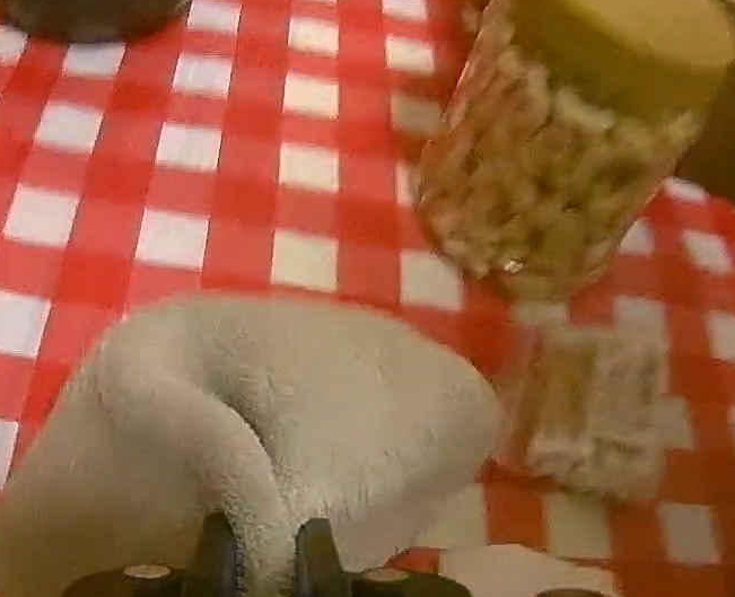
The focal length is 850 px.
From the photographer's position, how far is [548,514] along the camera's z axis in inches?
12.20

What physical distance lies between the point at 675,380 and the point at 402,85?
0.688 ft

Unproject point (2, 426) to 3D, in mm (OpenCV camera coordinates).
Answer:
(-124, 43, 268)

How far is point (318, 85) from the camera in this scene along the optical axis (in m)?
0.43

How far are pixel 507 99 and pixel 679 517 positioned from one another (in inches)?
7.18

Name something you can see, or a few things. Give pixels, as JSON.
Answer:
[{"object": "grey fleecy cloth", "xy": [283, 396]}]

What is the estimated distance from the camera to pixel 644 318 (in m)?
0.39

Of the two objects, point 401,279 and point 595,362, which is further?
point 401,279

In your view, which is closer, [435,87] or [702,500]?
[702,500]

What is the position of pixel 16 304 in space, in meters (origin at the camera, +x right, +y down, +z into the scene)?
(-0.132, 0.001, 0.300)

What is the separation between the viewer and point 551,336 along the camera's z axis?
14.08 inches

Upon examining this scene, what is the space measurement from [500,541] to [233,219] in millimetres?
172

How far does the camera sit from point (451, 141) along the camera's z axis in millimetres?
356

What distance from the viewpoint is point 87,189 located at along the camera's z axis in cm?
34.4

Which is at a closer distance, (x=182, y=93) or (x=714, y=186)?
(x=182, y=93)

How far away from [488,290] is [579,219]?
55 millimetres

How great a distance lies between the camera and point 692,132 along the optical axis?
31.8 cm

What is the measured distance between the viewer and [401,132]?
0.42 m
